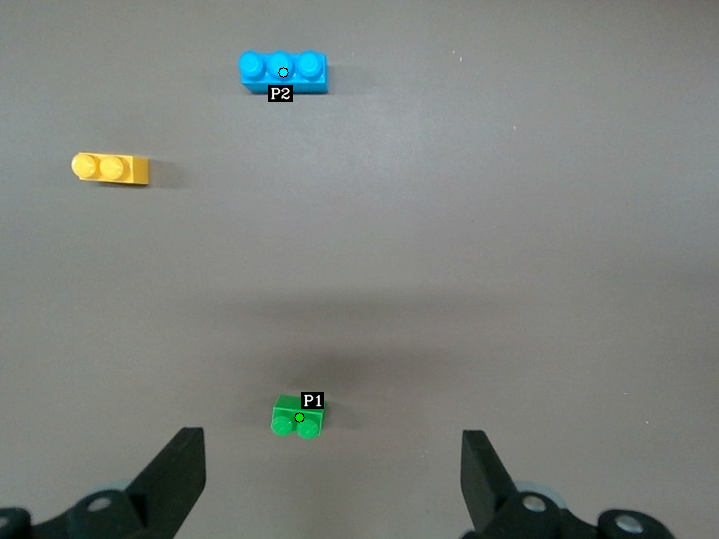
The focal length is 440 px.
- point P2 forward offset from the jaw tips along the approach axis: 326 millimeters
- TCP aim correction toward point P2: left: 76 millimeters and up: 252 millimeters
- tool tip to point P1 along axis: 362 millimeters
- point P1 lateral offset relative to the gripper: left: 69 millimeters
